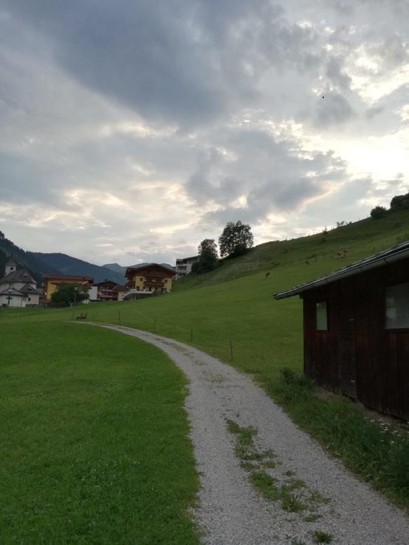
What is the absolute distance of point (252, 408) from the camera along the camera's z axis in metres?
13.2

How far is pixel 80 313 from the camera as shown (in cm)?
6588

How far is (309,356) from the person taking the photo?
675 inches

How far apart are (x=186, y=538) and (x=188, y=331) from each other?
113 feet

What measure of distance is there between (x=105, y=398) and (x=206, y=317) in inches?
1281

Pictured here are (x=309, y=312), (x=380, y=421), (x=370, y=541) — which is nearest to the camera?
(x=370, y=541)

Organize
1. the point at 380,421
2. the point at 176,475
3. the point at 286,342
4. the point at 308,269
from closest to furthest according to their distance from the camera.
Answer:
the point at 176,475, the point at 380,421, the point at 286,342, the point at 308,269

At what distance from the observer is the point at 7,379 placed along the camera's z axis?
18641 millimetres

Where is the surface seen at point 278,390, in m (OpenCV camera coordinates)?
(2.97, 4.74, 15.30)

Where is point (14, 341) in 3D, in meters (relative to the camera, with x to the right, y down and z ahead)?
(-15.27, 5.54, 30.64)

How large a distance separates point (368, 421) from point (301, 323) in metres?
29.4

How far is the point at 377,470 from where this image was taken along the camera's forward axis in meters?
7.46

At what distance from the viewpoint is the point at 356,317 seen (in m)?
13.0

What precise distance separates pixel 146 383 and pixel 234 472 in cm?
982

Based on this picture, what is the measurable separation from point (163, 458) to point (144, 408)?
4641 millimetres

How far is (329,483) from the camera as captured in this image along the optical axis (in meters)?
7.25

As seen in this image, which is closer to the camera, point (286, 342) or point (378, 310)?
point (378, 310)

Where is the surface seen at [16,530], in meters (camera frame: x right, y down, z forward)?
(-2.69, 3.69, 5.45)

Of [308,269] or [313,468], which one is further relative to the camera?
[308,269]

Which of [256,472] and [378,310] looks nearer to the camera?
[256,472]

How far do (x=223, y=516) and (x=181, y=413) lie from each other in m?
6.46

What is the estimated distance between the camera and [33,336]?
3303 cm

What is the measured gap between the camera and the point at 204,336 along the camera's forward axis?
121 feet
